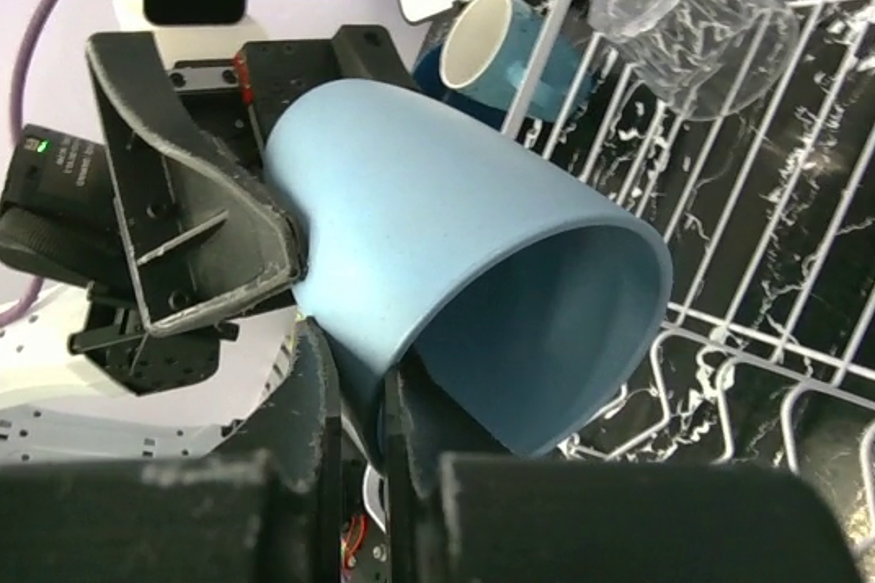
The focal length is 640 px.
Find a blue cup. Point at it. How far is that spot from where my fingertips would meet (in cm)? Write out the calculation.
Where the fingertips would meet: at (369, 340), depth ≈ 14.9 cm
Blue cup: at (459, 249), depth ≈ 11.8 cm
Ahead = object depth − fingertip depth = 11.8 − 14.9 = -3.1 cm
Right of the fingertips ≈ 1.7 cm
Down from the fingertips ≈ -2.1 cm
Straight-line distance = √(ahead² + right² + down²) = √((-3.1)² + 1.7² + (-2.1)²) = 4.1 cm
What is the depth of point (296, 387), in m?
0.102
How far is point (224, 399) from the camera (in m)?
0.885
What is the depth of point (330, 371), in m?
0.112
